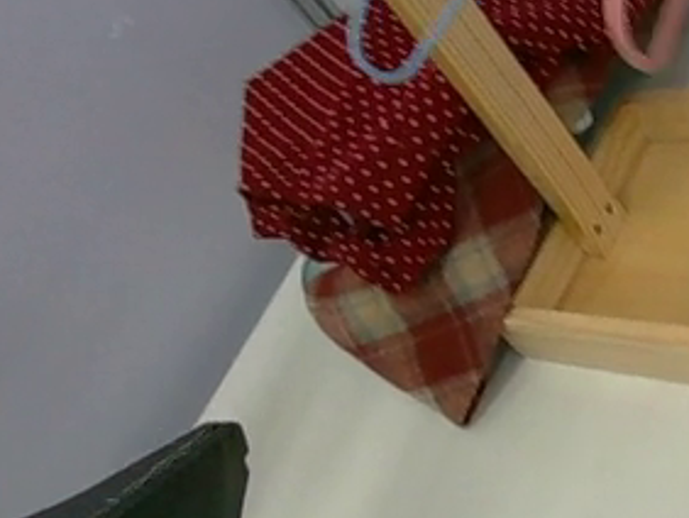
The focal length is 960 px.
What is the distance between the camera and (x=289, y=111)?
0.76 m

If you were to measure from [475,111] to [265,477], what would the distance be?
38.8 centimetres

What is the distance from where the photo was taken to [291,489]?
2.703 ft

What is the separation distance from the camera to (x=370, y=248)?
0.70m

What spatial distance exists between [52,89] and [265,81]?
0.837ft

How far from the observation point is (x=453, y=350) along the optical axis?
0.72 m

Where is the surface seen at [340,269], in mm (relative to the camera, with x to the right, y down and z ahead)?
(-1, 9, 758)

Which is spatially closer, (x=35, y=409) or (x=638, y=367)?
(x=638, y=367)

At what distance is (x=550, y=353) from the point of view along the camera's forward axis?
0.70 meters

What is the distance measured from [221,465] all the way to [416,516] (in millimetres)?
593

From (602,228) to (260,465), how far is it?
1.219 feet

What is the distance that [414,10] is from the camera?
61.8 centimetres

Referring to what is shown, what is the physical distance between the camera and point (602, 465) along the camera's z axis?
2.043ft

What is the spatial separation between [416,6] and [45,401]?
547 millimetres

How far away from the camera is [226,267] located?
42.29 inches

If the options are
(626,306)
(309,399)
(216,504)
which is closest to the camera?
(216,504)

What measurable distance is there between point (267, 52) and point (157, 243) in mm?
252

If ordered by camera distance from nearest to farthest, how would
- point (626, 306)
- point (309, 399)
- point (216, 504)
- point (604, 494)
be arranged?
1. point (216, 504)
2. point (604, 494)
3. point (626, 306)
4. point (309, 399)

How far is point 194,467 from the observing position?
131 mm

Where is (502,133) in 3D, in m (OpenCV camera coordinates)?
(0.111, -0.088, 0.673)

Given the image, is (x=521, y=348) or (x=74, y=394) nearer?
(x=521, y=348)

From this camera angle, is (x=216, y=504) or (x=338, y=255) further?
(x=338, y=255)

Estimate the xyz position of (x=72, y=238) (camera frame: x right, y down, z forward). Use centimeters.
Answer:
(-25.2, -1.8, 96.8)
